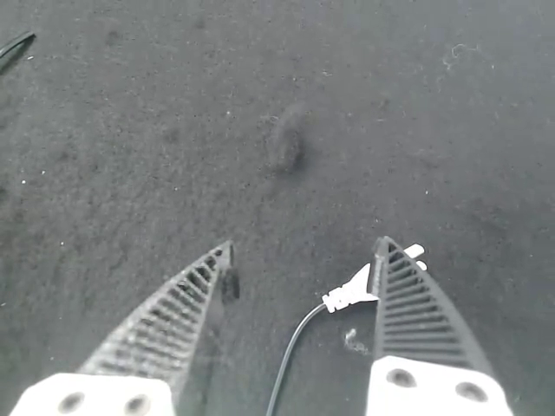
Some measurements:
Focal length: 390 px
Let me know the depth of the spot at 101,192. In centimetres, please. 21.3 centimetres
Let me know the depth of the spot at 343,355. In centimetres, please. 18.4 centimetres
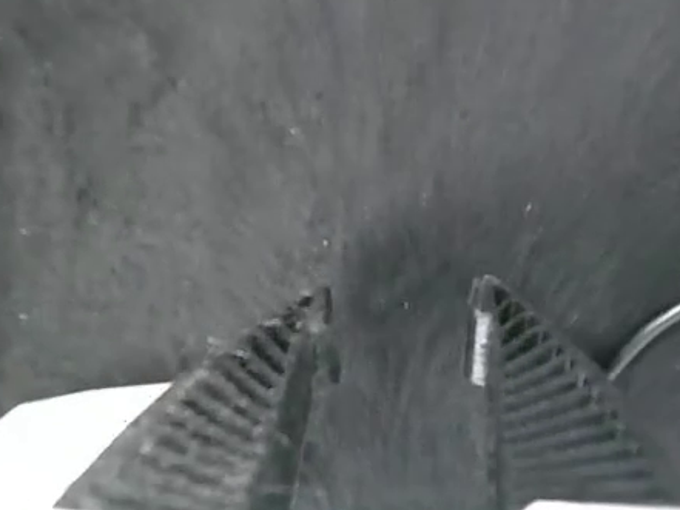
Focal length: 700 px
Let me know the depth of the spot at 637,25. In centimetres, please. 11.1 centimetres
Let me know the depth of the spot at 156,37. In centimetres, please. 12.1 centimetres
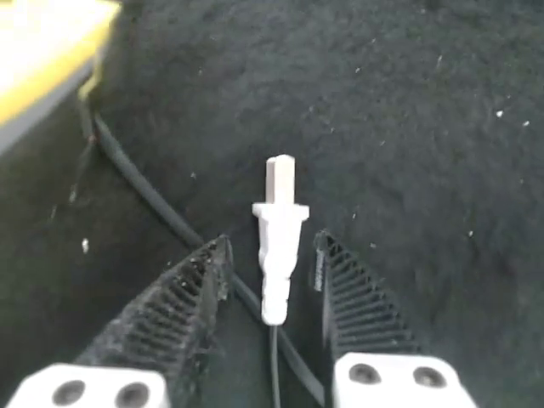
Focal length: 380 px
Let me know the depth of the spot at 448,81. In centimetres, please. 13.7 centimetres
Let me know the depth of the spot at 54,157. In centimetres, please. 13.1 centimetres
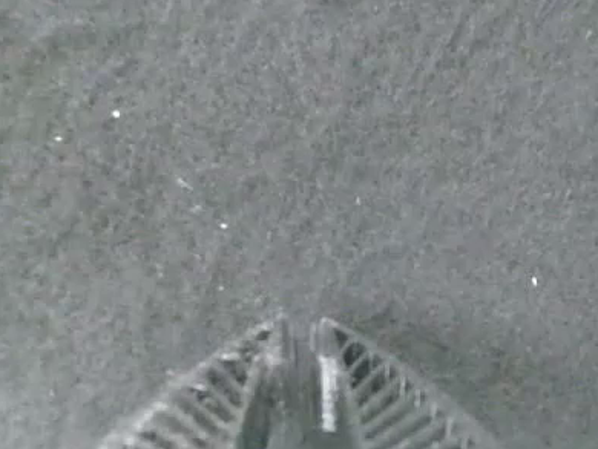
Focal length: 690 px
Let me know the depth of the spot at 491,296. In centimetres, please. 13.6 centimetres
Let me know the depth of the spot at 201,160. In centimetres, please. 13.6 centimetres
